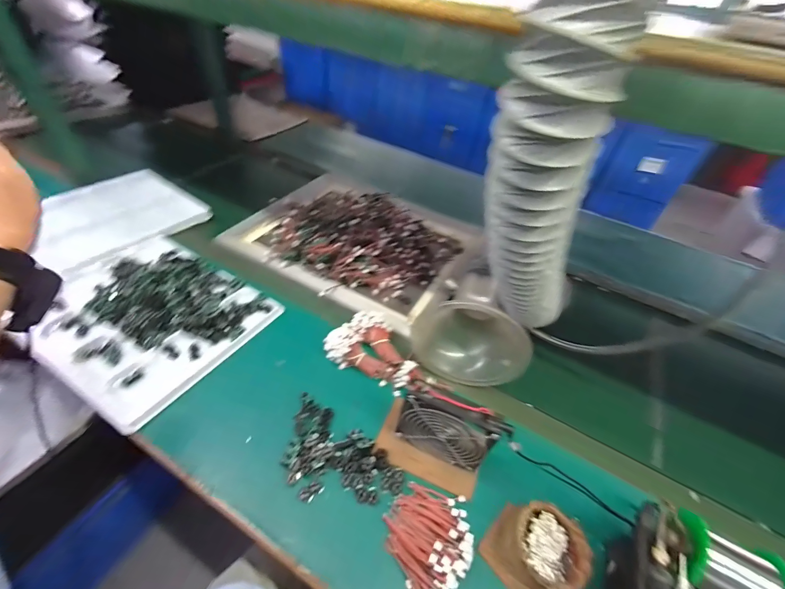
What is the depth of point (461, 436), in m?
0.42
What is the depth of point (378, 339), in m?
0.54
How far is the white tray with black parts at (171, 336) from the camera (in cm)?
58.7
